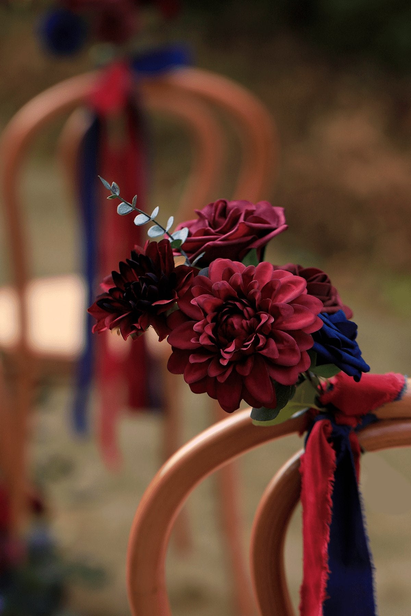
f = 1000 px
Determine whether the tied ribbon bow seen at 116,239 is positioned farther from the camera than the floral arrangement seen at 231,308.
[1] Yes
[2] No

[1] Yes

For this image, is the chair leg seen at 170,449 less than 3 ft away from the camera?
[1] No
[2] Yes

[1] No

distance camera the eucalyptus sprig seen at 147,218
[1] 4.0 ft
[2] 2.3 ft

[2] 2.3 ft

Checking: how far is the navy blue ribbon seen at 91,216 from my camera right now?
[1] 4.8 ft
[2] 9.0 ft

[1] 4.8 ft

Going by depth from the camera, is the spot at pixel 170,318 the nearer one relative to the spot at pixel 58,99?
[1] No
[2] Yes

[2] Yes

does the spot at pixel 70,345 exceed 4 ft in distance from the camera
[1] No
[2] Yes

[2] Yes

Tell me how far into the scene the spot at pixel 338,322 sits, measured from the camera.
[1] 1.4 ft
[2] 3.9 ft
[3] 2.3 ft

[3] 2.3 ft

